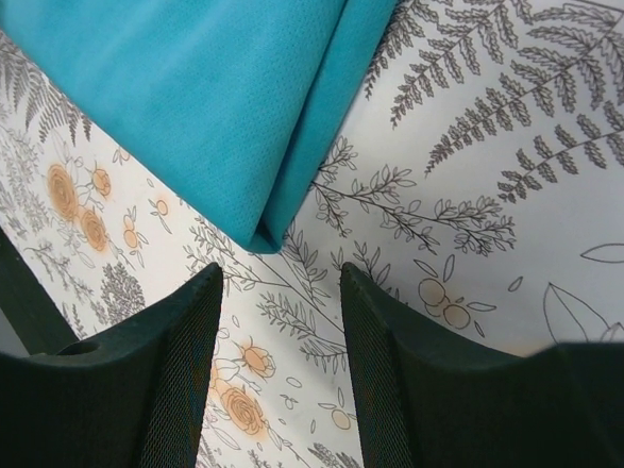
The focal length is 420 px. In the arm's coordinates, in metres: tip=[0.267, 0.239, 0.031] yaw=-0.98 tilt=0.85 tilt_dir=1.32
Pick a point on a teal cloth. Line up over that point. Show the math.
Teal cloth: at (221, 66)
Where the gripper would land: (310, 256)
Offset right in the picture ~ -0.023 m
Offset up in the picture ~ 0.071 m
Picture right, in the arm's axes = (cos(yaw), sin(yaw)) = (cos(-0.98), sin(-0.98)) = (0.557, -0.830)
Picture up, in the arm's axes = (-sin(yaw), cos(yaw)) = (0.830, 0.557)
Move = offset right * picture right + offset up * picture up = -0.023 * (0.557, -0.830) + 0.071 * (0.830, 0.557) = (0.046, 0.059) m
Goal = tip + move = (0.267, 0.239) + (0.046, 0.059) = (0.313, 0.298) m
Distance to move = sqrt(0.046**2 + 0.059**2) = 0.075 m
Already lined up (within 0.02 m)? 0.075 >= 0.02, so no
